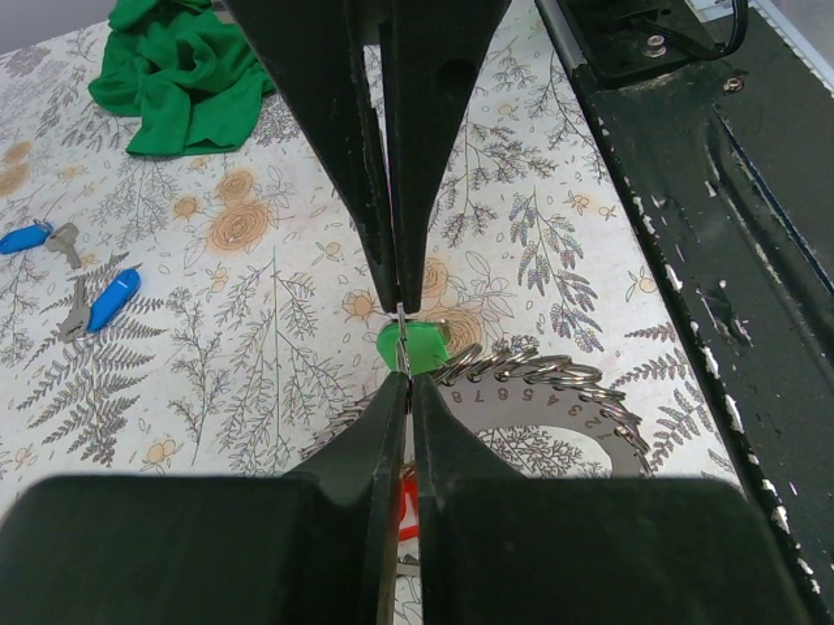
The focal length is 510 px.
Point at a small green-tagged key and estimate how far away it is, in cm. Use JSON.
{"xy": [421, 352], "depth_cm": 16.9}
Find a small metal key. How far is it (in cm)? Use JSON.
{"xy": [73, 326], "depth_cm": 32.6}
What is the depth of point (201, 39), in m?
0.395
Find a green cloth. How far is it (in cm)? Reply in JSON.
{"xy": [180, 70], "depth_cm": 41.3}
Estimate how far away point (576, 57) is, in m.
0.343
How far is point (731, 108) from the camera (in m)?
0.286
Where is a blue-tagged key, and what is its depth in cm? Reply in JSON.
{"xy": [123, 287], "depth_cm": 33.0}
